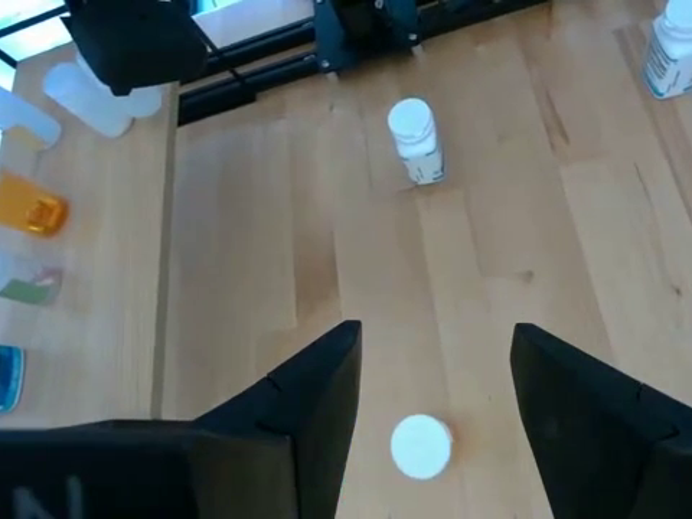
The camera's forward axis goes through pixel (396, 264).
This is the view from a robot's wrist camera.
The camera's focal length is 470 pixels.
Q1. Along the camera's axes (x right, y down, z forward), how many mm is the translucent white bottle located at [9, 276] from the gripper's fingertips in x, in y, and in z? Make each value positive if it lies on that axis's positive side of the fingertips.
A1. -298, -10, 233

